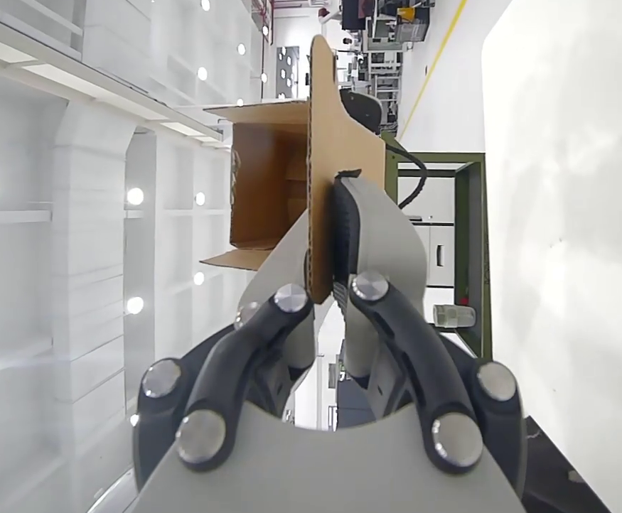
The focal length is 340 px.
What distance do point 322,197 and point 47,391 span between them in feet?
16.23

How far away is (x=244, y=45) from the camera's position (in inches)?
222.55

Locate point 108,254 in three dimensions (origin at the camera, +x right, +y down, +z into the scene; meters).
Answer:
(-2.351, -0.033, 4.129)

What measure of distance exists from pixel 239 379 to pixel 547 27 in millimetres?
488

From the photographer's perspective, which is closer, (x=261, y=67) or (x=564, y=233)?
(x=564, y=233)

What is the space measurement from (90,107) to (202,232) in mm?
2298

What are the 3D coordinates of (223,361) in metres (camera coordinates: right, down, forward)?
(-0.018, 0.021, 0.075)

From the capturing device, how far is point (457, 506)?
55mm

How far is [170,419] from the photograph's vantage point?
0.07m

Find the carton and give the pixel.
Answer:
(263,185)

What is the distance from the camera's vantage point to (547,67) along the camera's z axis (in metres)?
0.35

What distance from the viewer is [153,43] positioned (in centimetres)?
398.8

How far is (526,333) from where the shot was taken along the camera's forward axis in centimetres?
48.2

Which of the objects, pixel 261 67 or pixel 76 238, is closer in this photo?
pixel 76 238

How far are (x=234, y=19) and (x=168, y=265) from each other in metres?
4.17

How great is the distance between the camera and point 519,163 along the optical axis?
44.7 centimetres

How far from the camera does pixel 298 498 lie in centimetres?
5.7

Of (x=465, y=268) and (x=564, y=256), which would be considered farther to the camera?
(x=465, y=268)
